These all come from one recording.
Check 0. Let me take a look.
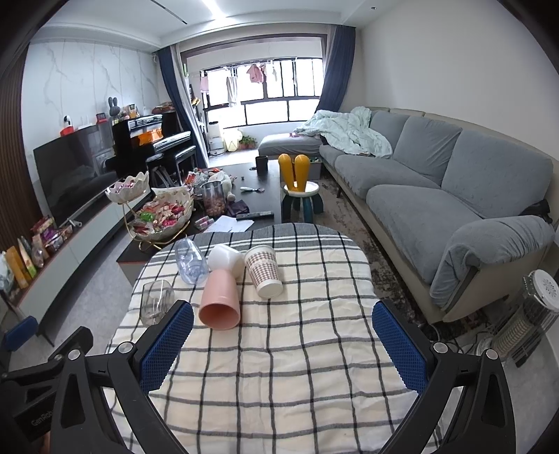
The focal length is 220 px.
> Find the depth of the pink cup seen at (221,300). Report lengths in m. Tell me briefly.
It's about 0.32 m away.
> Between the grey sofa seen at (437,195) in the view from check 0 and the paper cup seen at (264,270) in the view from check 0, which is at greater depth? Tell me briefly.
The grey sofa is more distant.
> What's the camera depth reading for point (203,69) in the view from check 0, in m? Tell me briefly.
It's about 2.85 m away.
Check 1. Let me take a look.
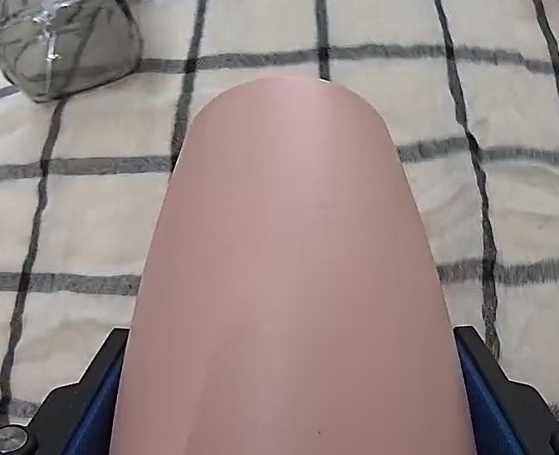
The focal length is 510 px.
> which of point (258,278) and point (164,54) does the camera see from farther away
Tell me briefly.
Farther: point (164,54)
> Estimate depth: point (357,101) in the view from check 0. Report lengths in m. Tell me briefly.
It's roughly 2.63 m from the lens.
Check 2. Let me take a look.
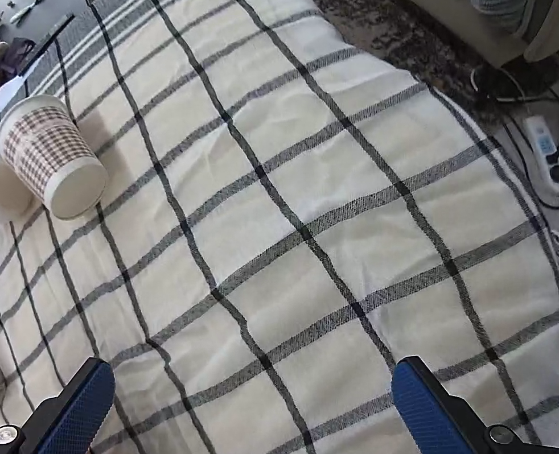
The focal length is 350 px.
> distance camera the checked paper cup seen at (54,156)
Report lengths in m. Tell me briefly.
Estimated at 0.20 m.
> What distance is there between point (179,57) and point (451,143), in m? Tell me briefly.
0.20 m or so.
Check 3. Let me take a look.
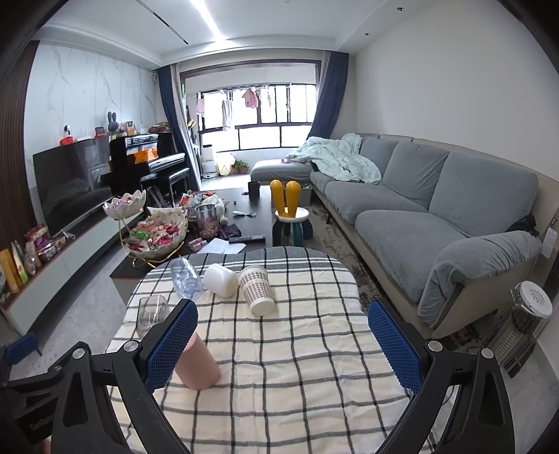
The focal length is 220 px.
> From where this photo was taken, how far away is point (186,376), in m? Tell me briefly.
0.25 m from the camera.
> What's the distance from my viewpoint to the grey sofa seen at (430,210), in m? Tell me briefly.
It's about 1.20 m away.
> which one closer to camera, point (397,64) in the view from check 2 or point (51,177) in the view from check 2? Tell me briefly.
Going with point (51,177) in the view from check 2.
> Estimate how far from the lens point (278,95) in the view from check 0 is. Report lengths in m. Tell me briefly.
Estimated at 3.71 m.
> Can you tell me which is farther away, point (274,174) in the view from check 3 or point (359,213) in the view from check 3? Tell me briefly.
I'd go with point (274,174) in the view from check 3.
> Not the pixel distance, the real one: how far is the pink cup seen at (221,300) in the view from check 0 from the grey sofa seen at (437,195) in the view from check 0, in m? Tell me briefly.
~1.18 m
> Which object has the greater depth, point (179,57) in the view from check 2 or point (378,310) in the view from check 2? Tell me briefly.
Point (179,57) in the view from check 2 lies farther out.
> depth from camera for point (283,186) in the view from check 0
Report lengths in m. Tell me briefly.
Estimated at 1.44 m.
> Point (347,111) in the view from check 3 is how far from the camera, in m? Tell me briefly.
It's roughly 2.82 m from the lens.
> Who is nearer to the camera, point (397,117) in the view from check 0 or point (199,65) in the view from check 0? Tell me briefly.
point (397,117) in the view from check 0
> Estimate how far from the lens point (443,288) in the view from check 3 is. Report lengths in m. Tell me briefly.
Roughly 0.48 m.
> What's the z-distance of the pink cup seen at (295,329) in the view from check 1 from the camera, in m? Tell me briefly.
The pink cup seen at (295,329) in the view from check 1 sits about 0.08 m away.
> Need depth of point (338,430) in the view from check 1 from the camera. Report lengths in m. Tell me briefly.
Estimated at 0.07 m.
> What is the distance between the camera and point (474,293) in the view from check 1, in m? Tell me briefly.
About 0.16 m from the camera.
